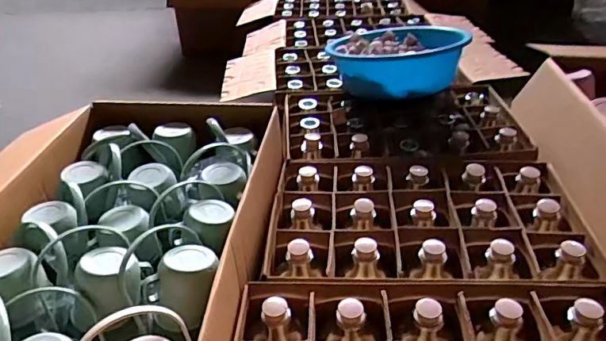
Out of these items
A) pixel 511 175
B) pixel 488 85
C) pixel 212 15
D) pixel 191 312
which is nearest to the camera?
pixel 191 312

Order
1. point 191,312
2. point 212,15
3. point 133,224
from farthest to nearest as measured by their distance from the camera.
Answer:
point 212,15 → point 133,224 → point 191,312

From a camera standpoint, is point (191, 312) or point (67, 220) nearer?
point (191, 312)

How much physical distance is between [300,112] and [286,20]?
77.8 cm

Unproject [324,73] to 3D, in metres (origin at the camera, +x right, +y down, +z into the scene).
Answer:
(0.069, -0.307, 1.523)

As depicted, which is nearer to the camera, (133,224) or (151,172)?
(133,224)

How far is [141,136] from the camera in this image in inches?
39.85

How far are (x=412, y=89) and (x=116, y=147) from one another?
712 mm

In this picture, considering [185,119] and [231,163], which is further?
[185,119]

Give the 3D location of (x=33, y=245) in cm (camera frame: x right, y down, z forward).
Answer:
(-47.6, 13.3, 85.2)

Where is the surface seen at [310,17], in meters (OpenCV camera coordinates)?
(0.031, -0.639, 2.008)

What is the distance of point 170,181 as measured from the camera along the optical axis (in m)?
0.937

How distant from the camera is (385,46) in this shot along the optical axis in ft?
4.497

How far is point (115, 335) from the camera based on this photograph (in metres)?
0.728

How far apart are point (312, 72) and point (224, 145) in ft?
2.145

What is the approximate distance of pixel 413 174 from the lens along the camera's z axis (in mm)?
1030

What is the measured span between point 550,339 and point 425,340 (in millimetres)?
179

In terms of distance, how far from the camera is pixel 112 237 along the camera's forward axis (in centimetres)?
83.7

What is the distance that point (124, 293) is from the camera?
718 mm

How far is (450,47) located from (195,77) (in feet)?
5.456

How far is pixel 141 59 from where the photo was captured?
99.78 inches

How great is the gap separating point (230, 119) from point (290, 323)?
0.502 meters

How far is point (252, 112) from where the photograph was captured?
108.3 centimetres
